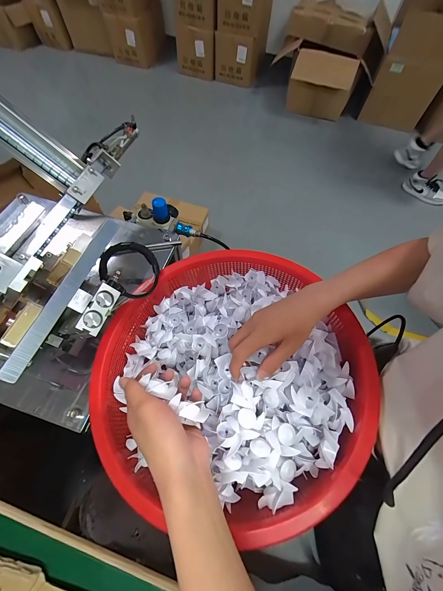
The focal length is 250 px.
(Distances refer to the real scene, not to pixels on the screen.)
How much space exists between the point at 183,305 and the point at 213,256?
0.354 feet

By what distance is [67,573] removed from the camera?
0.220 metres

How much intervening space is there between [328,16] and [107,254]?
1.634 m

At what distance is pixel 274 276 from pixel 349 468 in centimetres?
29.9

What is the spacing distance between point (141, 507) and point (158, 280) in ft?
1.054

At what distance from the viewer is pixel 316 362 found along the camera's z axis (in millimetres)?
341

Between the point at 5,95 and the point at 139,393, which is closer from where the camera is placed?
the point at 139,393

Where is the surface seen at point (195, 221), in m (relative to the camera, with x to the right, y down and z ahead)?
(-0.123, -0.347, 1.184)

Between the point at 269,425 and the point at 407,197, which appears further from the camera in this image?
the point at 407,197

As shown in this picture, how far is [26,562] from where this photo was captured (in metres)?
0.217

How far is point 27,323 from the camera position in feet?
0.795

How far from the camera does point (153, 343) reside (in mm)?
465

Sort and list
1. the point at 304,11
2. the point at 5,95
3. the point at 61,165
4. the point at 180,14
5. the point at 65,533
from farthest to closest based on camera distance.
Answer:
the point at 5,95 → the point at 180,14 → the point at 304,11 → the point at 61,165 → the point at 65,533

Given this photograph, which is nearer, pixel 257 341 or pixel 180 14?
pixel 257 341

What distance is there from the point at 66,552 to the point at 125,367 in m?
0.222

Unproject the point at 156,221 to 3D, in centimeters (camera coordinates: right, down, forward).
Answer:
(-14.7, -16.6, 56.9)

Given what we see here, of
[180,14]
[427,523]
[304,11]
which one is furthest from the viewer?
[180,14]

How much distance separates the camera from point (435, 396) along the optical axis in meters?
0.296

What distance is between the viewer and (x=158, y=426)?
0.237 metres

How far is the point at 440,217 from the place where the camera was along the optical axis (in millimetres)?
1488

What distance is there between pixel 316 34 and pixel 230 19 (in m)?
0.588

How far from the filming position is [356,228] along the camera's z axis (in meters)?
1.716

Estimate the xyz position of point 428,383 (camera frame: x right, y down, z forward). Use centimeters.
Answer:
(25.0, 10.7, 30.4)
